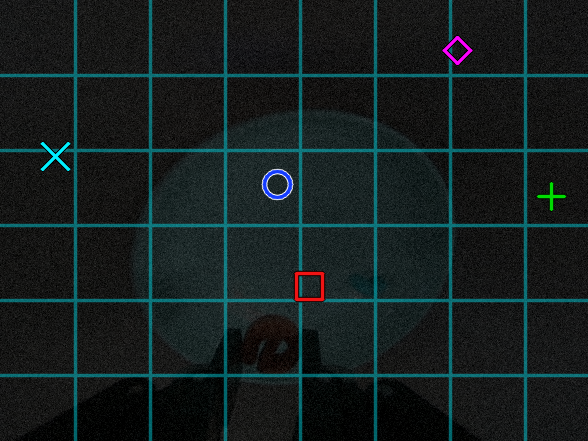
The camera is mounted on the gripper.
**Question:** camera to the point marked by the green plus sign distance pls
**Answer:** Around 25.7 cm.

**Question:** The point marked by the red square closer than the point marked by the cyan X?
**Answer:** No.

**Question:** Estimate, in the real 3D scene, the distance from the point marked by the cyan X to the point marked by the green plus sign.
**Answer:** Around 32.3 cm.

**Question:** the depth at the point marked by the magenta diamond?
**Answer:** Around 19.9 cm.

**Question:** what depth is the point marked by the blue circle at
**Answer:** Around 21.4 cm.

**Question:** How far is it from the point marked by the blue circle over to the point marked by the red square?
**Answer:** Around 8.2 cm.

